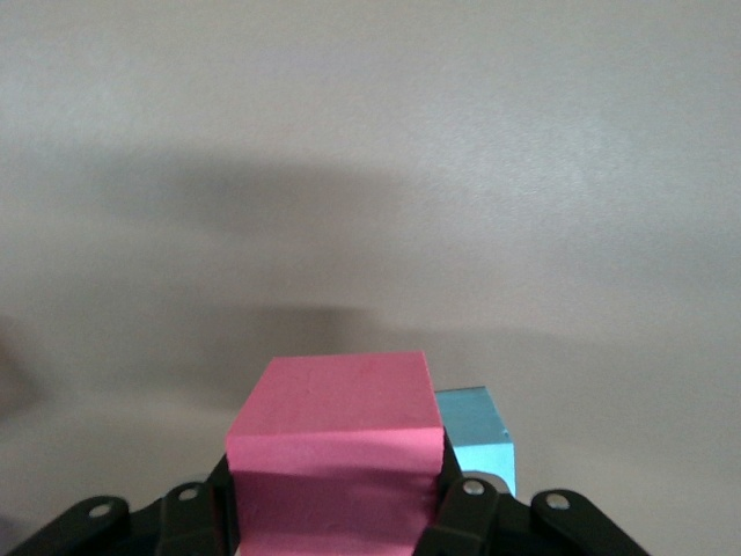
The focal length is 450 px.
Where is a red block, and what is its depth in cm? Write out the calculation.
Position in the image: (336, 437)
Endpoints: (227, 454), (441, 454)
Size in the image = 441 - 227 = 214 px
True size ≈ 5.8 cm
Distance = focal length × true size / size in the image = 450 × 5.8 / 214 = 12.2 cm
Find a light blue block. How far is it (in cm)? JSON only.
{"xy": [482, 443], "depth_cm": 20.6}
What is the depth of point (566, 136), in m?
0.222
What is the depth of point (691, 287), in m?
0.238
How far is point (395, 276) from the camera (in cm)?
24.2
